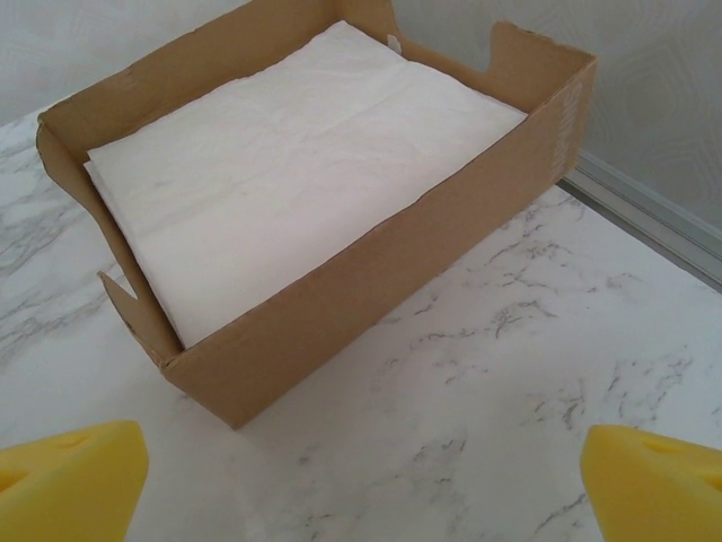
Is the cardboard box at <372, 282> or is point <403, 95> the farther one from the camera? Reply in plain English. Point <403, 95> is further away.
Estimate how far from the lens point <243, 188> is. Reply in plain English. Looks like 23.0 centimetres.
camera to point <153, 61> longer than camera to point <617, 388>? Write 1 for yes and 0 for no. 1
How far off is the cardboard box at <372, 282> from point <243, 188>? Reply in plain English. I get 10.2 centimetres.
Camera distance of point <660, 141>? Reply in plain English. The depth is 24.2 centimetres.
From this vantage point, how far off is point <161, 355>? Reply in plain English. It's 14.4 centimetres away.
